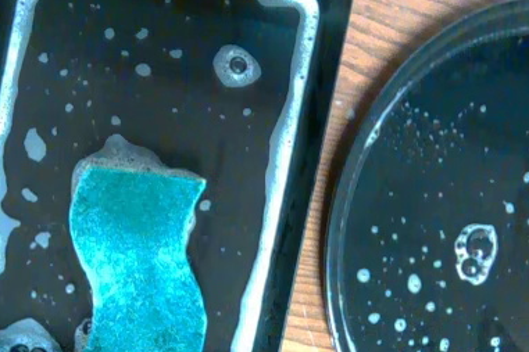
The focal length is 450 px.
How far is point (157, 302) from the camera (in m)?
0.252
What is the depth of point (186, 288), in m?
0.255
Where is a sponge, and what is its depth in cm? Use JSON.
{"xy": [135, 197], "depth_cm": 24.7}
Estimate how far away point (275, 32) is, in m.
0.280
